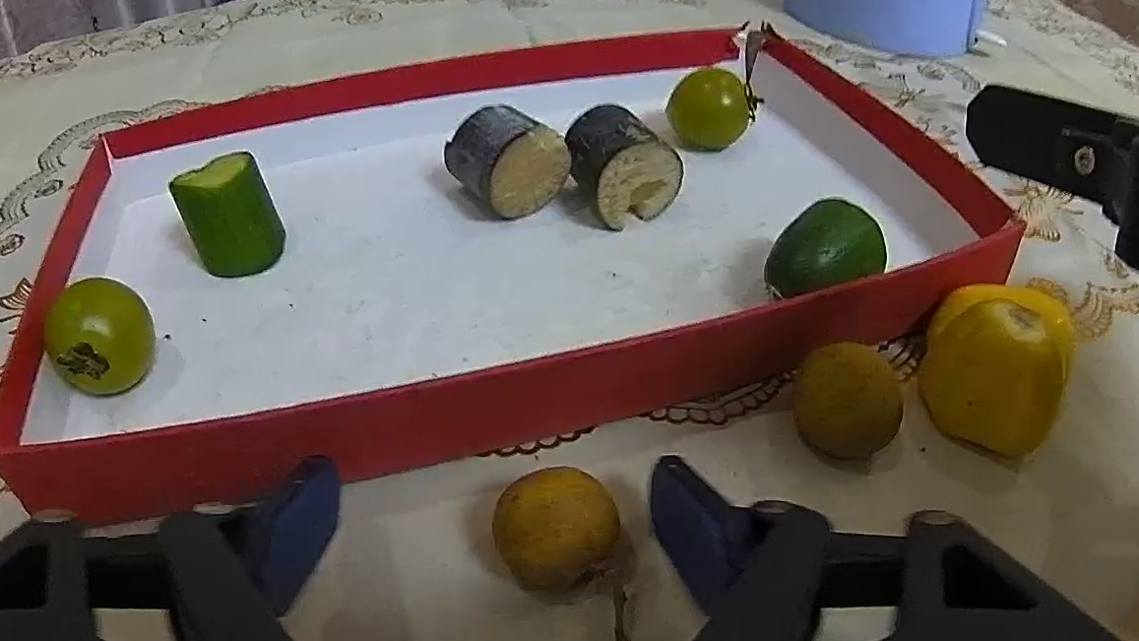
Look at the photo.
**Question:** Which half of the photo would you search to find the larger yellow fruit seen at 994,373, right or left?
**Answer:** right

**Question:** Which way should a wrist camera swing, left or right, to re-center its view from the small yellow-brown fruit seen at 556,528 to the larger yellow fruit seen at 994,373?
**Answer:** right

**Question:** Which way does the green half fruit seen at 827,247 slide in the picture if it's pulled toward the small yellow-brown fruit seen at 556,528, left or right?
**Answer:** left

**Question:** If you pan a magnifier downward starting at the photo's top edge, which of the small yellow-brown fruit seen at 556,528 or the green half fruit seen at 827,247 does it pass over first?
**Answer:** the green half fruit

